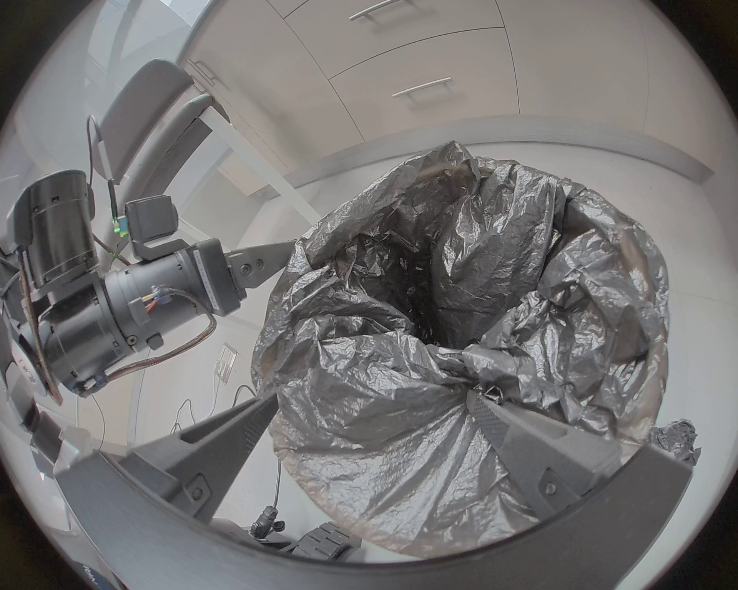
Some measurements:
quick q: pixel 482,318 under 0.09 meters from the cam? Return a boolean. False
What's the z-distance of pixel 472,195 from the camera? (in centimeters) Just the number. 12.3
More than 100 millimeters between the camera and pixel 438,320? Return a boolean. True
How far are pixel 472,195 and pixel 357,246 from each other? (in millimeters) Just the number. 94
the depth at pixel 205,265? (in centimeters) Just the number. 10.2
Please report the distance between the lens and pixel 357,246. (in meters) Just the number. 0.152
